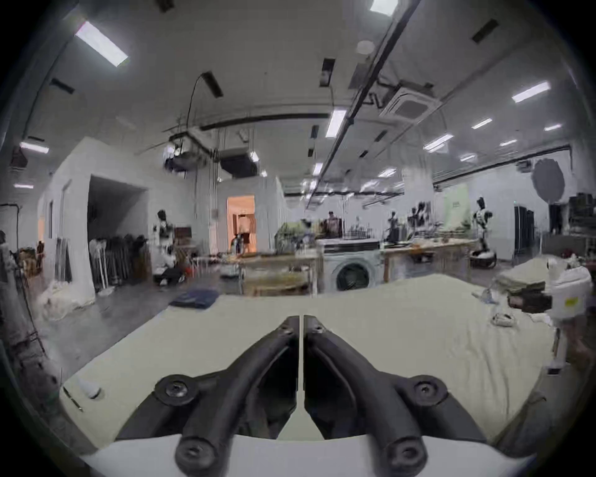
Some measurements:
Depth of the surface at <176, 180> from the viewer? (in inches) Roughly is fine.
190
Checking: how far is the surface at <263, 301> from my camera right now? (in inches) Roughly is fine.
41
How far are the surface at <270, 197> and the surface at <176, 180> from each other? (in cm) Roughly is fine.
348
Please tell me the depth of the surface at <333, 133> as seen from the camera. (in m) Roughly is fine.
4.06
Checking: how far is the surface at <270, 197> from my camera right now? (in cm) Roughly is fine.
648
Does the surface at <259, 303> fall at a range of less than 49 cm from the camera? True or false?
false
